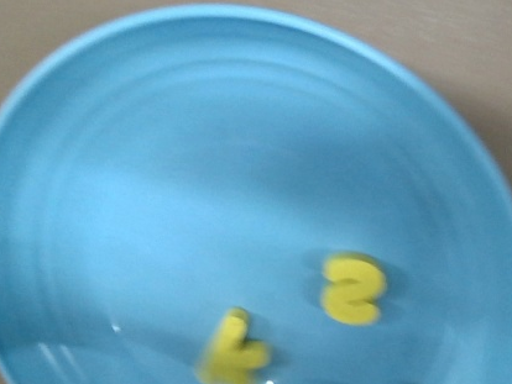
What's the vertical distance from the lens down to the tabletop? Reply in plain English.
The camera is 6.4 in above the tabletop.
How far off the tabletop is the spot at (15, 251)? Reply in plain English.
Measured up from the tabletop, the spot at (15, 251) is at 0.7 in.
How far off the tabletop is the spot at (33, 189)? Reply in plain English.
Measured up from the tabletop, the spot at (33, 189) is at 0.7 in.
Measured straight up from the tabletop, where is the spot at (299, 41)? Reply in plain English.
The spot at (299, 41) is 0.8 in above the tabletop.
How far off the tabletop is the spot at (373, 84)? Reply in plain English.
Measured up from the tabletop, the spot at (373, 84) is at 0.8 in.
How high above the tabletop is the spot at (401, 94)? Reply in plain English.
Relative to the tabletop, the height of the spot at (401, 94) is 0.9 in.
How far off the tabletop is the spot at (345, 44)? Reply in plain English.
The spot at (345, 44) is 1.0 in above the tabletop.
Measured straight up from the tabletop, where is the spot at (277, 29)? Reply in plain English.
Measured up from the tabletop, the spot at (277, 29) is at 0.9 in.
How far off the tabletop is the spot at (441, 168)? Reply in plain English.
Relative to the tabletop, the height of the spot at (441, 168) is 0.7 in.
